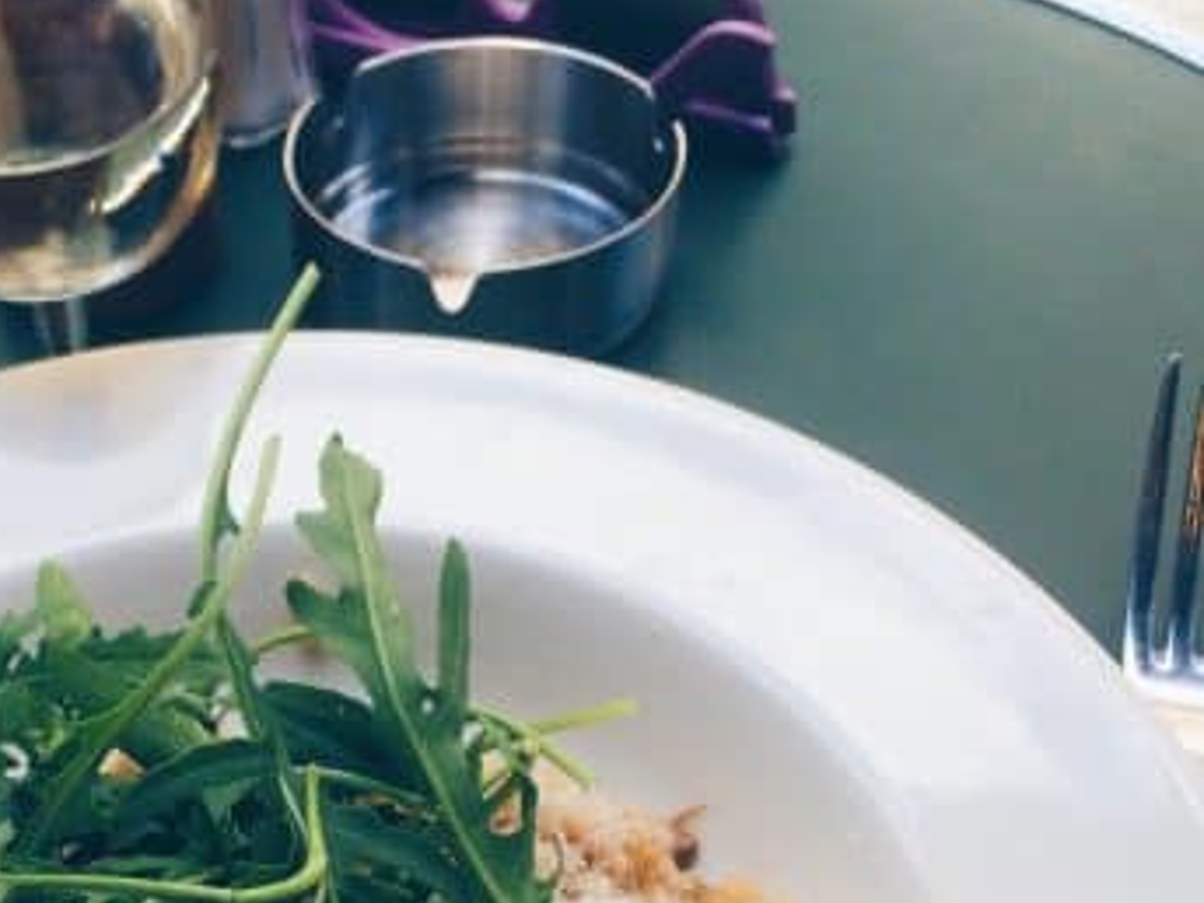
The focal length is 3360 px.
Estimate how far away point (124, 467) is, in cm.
75.7
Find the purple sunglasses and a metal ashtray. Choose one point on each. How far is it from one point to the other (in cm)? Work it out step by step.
Purple sunglasses: pixel (572, 1), depth: about 84.0 cm
Metal ashtray: pixel (488, 194), depth: about 82.3 cm
Gap in the image plane: about 5.6 cm
Depth gap = 84.0 - 82.3 = 1.7 cm
Straight-line distance = sqrt(gap in the image plane^2 + depth gap^2) = sqrt(5.6^2 + 1.7^2) = 5.9 cm
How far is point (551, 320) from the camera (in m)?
0.770
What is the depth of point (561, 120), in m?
0.816
